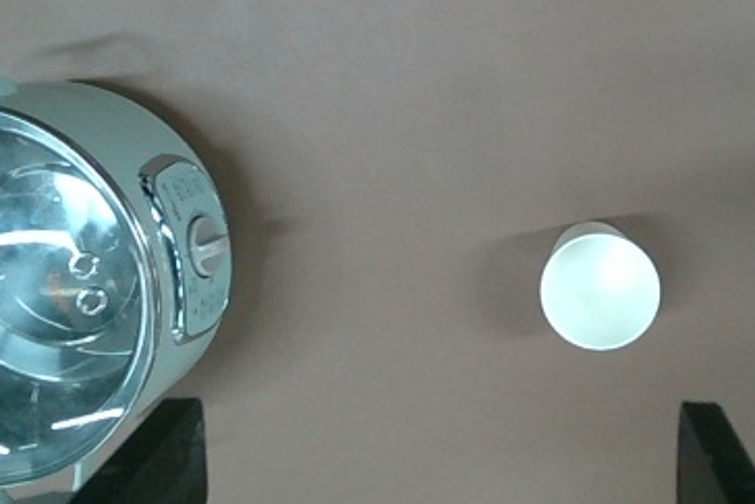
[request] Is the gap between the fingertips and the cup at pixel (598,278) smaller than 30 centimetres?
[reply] nope
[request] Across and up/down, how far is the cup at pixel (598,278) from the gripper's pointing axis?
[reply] 7.8 centimetres to the right; 5.6 centimetres down
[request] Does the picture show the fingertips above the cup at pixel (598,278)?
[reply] nope
